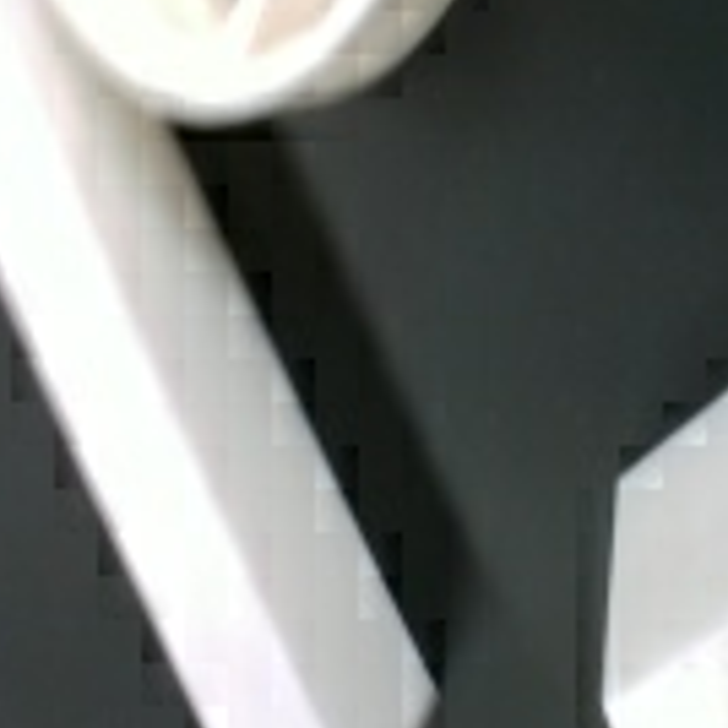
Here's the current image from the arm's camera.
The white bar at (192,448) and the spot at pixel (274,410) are 22 mm apart.
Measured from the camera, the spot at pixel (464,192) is 155 mm away.
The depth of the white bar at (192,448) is 152 mm.
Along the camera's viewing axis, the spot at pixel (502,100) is 150 mm out.
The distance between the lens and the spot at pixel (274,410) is 170 mm.
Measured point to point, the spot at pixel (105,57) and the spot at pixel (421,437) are 67 mm apart.
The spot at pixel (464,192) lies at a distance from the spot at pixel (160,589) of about 68 mm.
